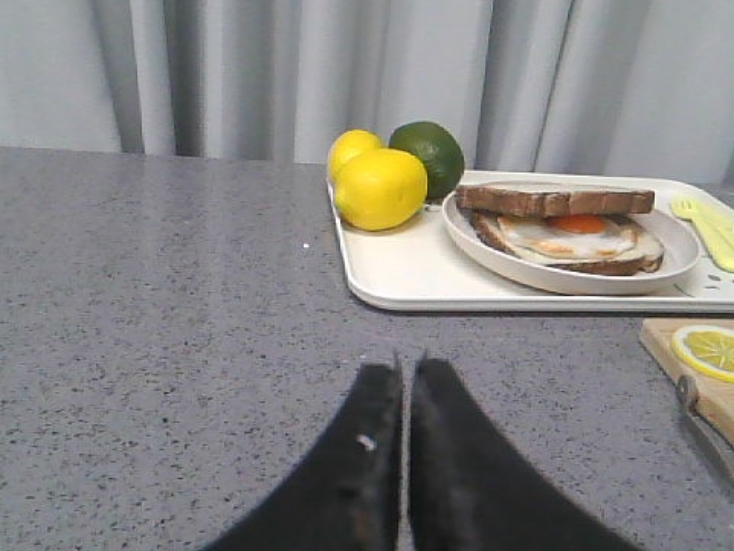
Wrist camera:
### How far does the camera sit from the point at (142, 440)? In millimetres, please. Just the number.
362

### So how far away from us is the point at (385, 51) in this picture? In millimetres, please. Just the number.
757

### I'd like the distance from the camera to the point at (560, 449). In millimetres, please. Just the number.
375

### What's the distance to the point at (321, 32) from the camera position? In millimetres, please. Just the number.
705

